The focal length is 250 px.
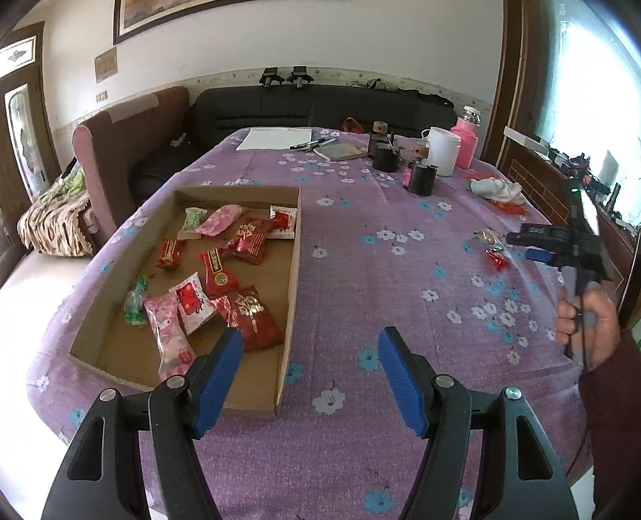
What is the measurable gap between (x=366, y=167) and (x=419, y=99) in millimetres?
1304

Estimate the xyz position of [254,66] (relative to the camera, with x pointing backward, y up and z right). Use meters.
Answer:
(-1.291, 1.305, -0.423)

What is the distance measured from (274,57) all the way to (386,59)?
0.738 m

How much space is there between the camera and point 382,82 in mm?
1348

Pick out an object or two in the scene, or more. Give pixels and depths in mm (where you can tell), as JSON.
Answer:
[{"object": "shallow cardboard tray", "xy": [292, 283]}, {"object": "red packet", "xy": [497, 258], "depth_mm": 316}]

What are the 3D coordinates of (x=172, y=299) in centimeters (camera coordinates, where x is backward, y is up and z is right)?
(-21.0, -3.8, -14.1)

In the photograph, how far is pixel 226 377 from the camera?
0.281 feet

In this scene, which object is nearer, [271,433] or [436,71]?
[271,433]

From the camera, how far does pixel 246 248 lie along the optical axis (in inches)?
10.97

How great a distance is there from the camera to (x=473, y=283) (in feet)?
0.931

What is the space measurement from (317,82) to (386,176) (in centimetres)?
134.8

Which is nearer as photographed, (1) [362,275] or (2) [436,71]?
(1) [362,275]

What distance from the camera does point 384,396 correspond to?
18.1cm

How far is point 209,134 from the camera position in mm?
1352

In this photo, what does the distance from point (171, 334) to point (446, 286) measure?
0.968ft

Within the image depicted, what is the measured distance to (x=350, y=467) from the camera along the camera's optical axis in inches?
5.23

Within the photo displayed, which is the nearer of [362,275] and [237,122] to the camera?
[362,275]

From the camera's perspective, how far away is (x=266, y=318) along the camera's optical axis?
8.20 inches
